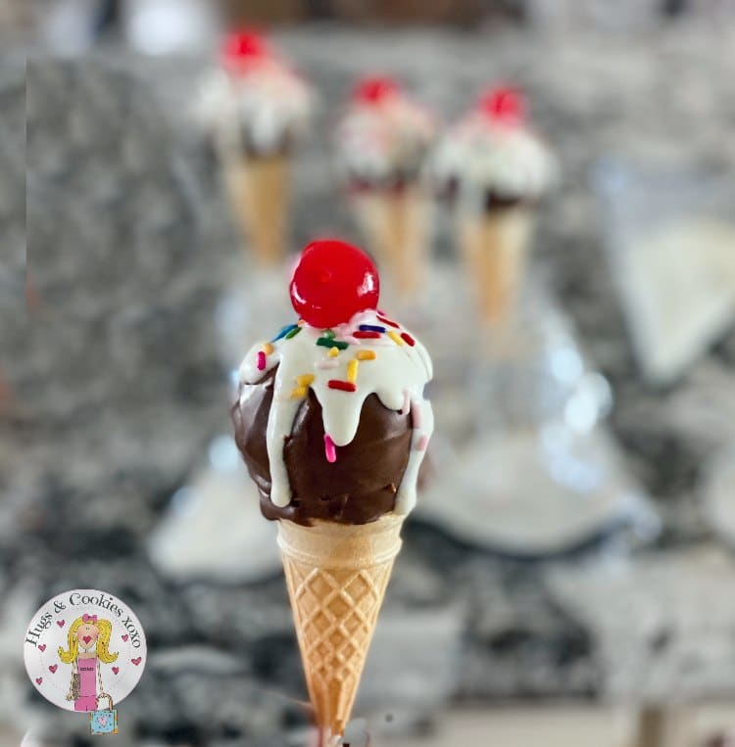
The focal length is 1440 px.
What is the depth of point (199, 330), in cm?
70.1
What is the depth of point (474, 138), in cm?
63.0
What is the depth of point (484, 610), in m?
0.532
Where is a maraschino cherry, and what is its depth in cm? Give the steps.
Pixel: (333, 283)
Opposite edges: (295, 308), (369, 258)
Size in pixels = √((369 - 295)² + (308 - 258)²) = 89 px
Real size ≈ 1.9 cm
Depth = focal length × real size / size in pixels = 1440 × 1.9 / 89 = 30.7 cm
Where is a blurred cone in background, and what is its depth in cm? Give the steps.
Pixel: (256, 137)
Opposite edges: (248, 29), (266, 264)
Size in pixels = √((266 - 248)² + (264 - 29)²) = 236 px
Real size ≈ 11.1 cm
Depth = focal length × real size / size in pixels = 1440 × 11.1 / 236 = 67.7 cm
